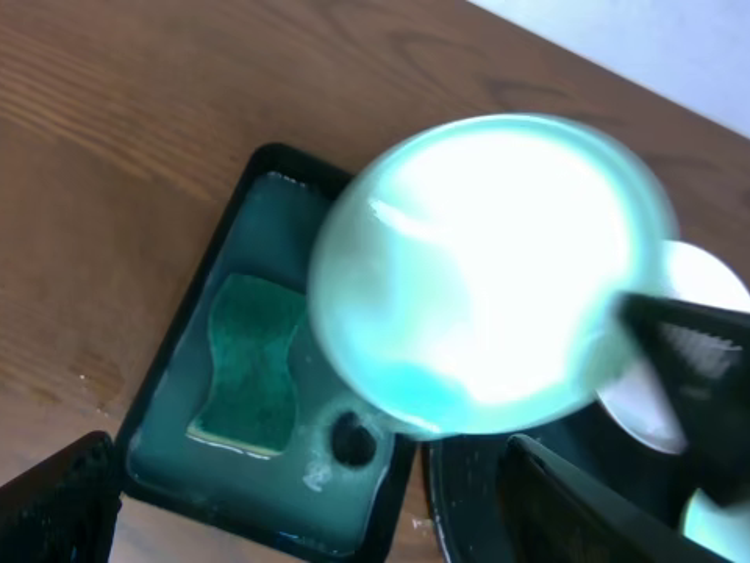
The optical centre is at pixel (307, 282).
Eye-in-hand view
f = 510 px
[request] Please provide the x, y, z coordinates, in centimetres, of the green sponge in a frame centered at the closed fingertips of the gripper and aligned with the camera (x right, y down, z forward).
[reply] [-4.0, 2.2, 26.6]
